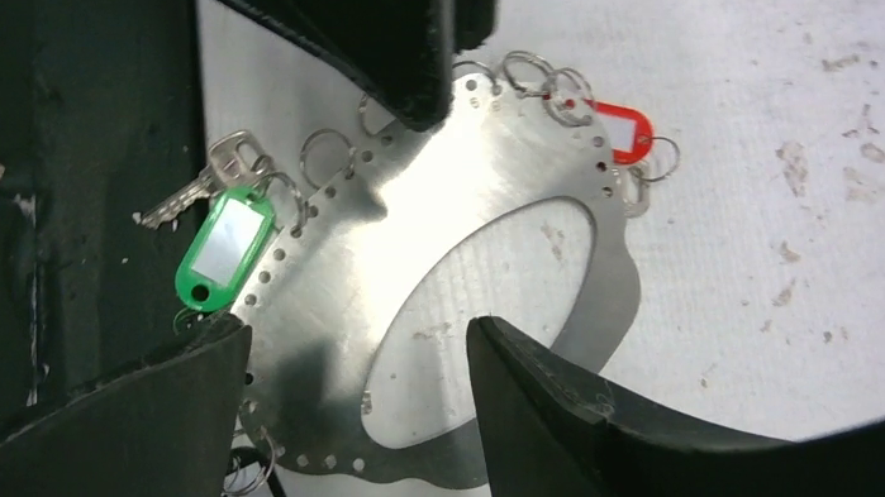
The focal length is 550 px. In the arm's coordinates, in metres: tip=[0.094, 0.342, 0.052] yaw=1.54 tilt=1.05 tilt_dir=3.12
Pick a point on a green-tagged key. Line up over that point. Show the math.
Green-tagged key: pixel (231, 240)
Going straight down, the gripper lands at: (359, 334)
Offset right in the image ≈ -0.047 m
Offset up in the image ≈ 0.034 m
Image right, in the arm's axes = (cos(yaw), sin(yaw)) = (cos(1.54), sin(1.54)) = (0.031, 1.000)
Image up, in the arm's axes = (-sin(yaw), cos(yaw)) = (-1.000, 0.031)
Move = offset right × image right + offset up × image up = -0.047 × (0.031, 1.000) + 0.034 × (-1.000, 0.031) = (-0.035, -0.046) m
Target = tip + move = (0.094, 0.342) + (-0.035, -0.046) = (0.059, 0.296) m
Length of the move = √((-0.035)² + (-0.046)²) = 0.058 m
Lined up already (within 0.02 m)? 0.058 ≥ 0.02, so no
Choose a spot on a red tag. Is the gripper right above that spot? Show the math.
Red tag: pixel (629, 129)
Going straight down, the gripper lands at: (359, 334)
Offset right in the image ≈ 0.105 m
Offset up in the image ≈ 0.078 m
Image right, in the arm's axes = (cos(yaw), sin(yaw)) = (cos(1.54), sin(1.54)) = (0.031, 1.000)
Image up, in the arm's axes = (-sin(yaw), cos(yaw)) = (-1.000, 0.031)
Move = offset right × image right + offset up × image up = 0.105 × (0.031, 1.000) + 0.078 × (-1.000, 0.031) = (-0.075, 0.107) m
Target = tip + move = (0.094, 0.342) + (-0.075, 0.107) = (0.019, 0.449) m
Length of the move = √((-0.075)² + 0.107²) = 0.131 m
Lined up (within 0.02 m)? 0.131 ≥ 0.02, so no
